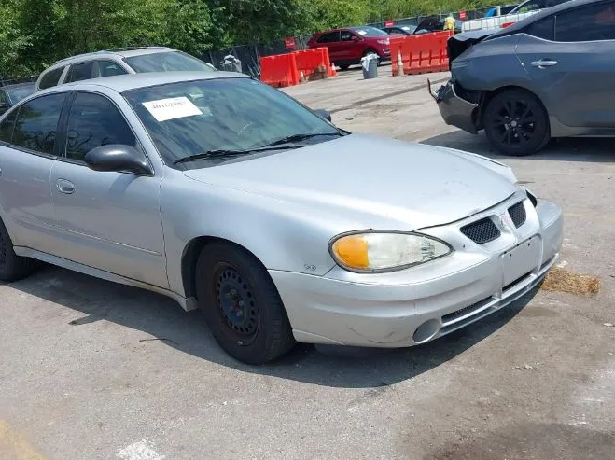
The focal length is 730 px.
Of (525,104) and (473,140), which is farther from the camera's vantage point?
(473,140)

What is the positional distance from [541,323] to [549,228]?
551 mm

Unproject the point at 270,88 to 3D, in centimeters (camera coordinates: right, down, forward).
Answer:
(-28, -106, 545)

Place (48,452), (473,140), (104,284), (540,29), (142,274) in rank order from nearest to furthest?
(48,452) → (142,274) → (104,284) → (540,29) → (473,140)

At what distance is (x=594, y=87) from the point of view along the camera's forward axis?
748 centimetres

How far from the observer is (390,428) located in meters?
3.41

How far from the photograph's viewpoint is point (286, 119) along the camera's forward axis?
5.08 m

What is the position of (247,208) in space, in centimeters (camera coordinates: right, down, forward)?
(-32, -11, 388)

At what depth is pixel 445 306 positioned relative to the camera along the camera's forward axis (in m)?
3.63

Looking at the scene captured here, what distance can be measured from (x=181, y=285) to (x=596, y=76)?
5.13m

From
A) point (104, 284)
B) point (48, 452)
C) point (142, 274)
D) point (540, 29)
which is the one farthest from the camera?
point (540, 29)

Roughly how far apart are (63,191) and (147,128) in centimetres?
88

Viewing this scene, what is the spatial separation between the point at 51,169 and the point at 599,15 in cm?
567

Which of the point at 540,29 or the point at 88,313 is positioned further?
the point at 540,29

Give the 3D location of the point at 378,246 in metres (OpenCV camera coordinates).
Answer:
(0.34, 0.08, 3.57)

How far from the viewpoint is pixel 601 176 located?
23.9ft

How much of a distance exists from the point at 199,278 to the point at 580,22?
549cm

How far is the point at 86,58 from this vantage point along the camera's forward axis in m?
11.5

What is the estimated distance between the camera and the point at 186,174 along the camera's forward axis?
426 cm

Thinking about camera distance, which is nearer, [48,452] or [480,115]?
[48,452]

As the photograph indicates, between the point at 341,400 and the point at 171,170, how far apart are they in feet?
5.52

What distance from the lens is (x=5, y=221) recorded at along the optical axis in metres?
5.79

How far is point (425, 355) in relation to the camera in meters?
4.07
